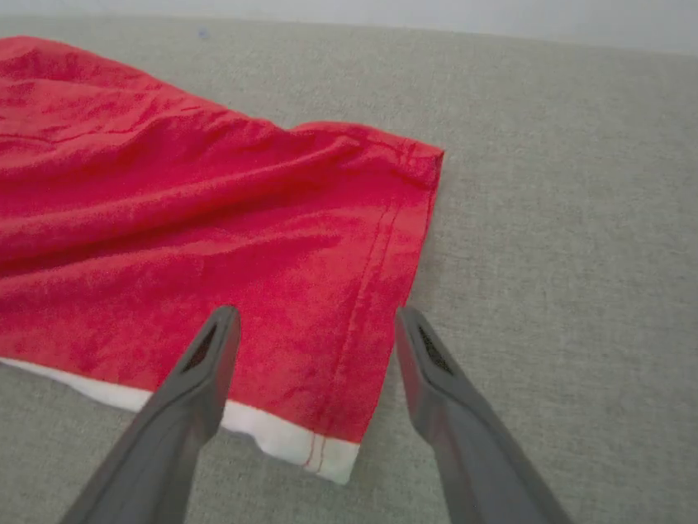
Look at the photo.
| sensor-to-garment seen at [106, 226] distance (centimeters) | 19 |
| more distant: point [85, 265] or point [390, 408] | point [85, 265] |
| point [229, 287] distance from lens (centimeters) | 18 |
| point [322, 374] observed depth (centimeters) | 15 |
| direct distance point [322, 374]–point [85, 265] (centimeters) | 12 |
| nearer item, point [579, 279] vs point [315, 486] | point [315, 486] |
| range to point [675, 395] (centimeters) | 15 |
